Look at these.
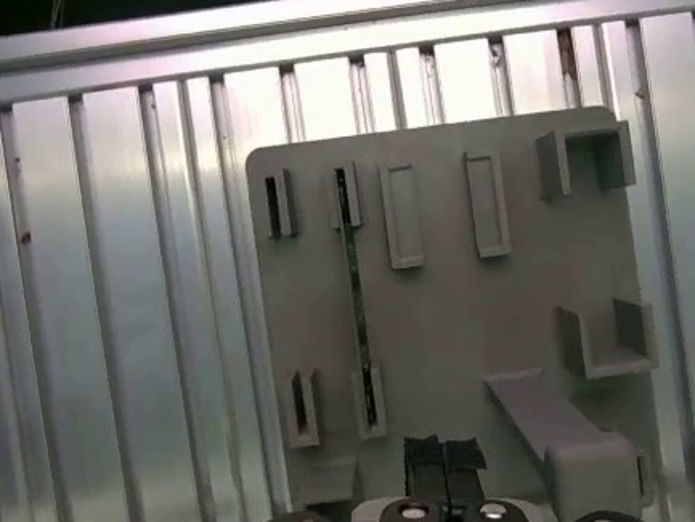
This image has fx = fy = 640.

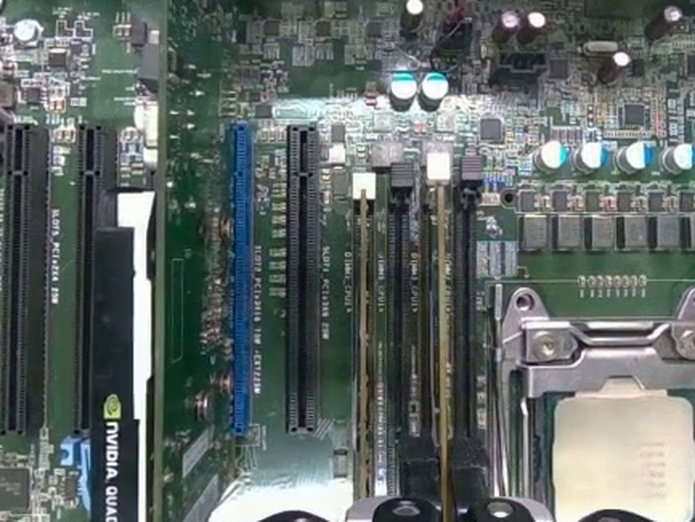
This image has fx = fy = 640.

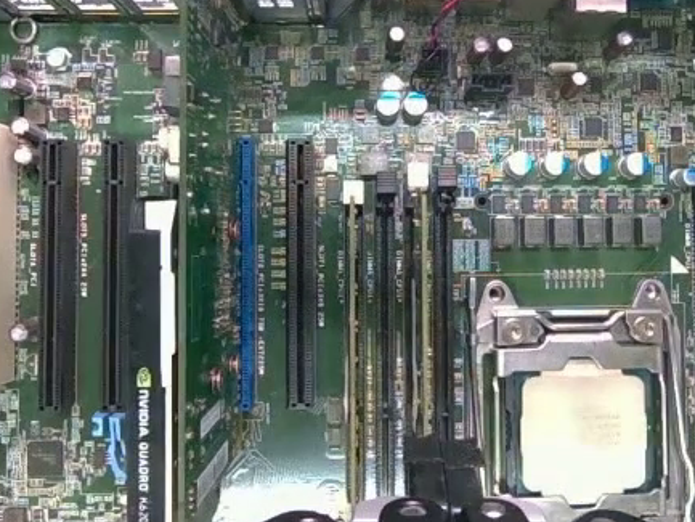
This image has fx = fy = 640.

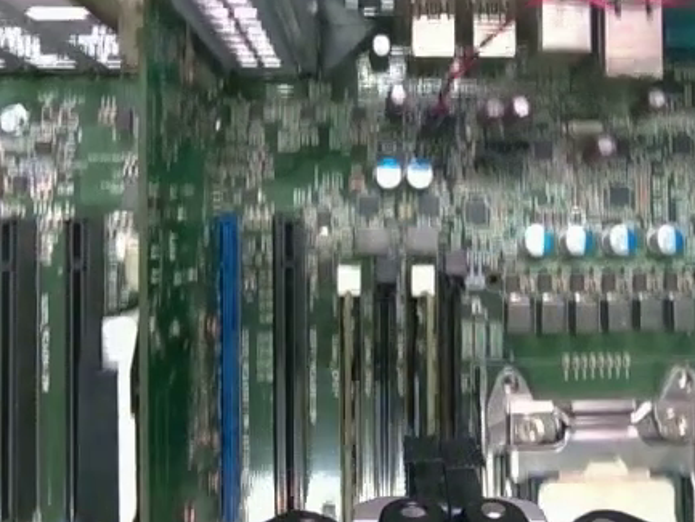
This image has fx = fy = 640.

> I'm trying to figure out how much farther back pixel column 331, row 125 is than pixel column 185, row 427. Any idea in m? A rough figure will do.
0.04 metres.
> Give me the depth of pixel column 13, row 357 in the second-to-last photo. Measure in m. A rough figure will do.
0.22 metres.
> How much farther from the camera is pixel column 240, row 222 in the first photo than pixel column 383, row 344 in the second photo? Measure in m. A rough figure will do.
0.17 metres.
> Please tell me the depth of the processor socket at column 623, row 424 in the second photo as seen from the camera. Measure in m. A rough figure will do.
0.19 metres.
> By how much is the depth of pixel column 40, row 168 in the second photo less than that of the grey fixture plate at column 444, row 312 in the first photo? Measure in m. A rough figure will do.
0.16 metres.
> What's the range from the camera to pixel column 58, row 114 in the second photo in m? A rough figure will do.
0.20 metres.
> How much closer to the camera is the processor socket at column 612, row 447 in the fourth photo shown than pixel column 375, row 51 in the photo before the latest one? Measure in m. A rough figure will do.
0.03 metres.
